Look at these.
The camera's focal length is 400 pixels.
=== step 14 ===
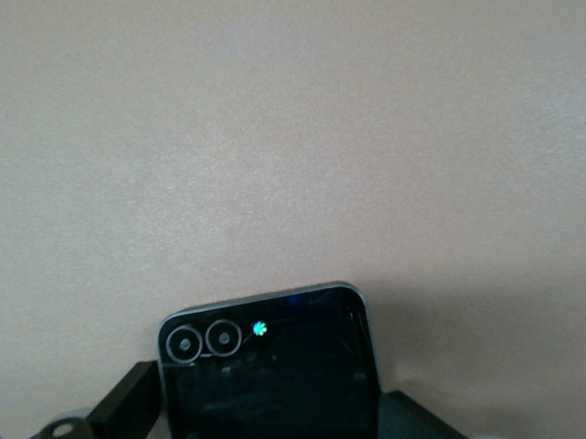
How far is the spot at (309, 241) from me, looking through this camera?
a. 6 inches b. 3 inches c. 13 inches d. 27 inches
a
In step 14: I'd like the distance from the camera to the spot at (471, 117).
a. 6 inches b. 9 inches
a
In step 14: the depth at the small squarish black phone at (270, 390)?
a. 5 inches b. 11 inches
a
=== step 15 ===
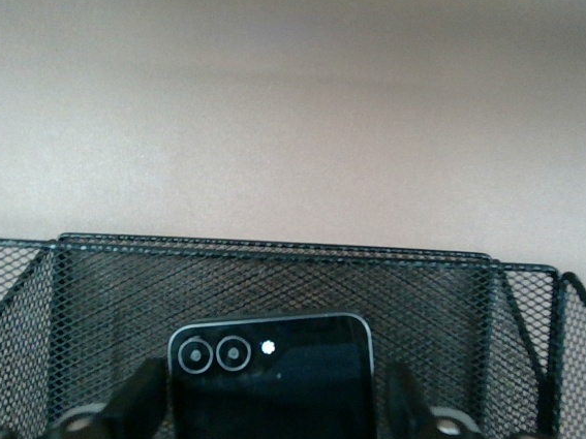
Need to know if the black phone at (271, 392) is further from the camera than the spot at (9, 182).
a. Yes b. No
b
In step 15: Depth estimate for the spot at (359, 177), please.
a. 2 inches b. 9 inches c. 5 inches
b
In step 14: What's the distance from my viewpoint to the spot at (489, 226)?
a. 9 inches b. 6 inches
b
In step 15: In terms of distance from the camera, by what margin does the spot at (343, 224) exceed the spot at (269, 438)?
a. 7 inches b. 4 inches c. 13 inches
b
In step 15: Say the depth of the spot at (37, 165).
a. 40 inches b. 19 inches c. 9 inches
c
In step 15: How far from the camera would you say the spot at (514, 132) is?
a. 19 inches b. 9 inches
b
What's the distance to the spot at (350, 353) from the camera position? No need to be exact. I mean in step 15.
6 inches
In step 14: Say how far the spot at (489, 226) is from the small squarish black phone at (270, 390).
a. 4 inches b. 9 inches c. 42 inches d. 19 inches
a
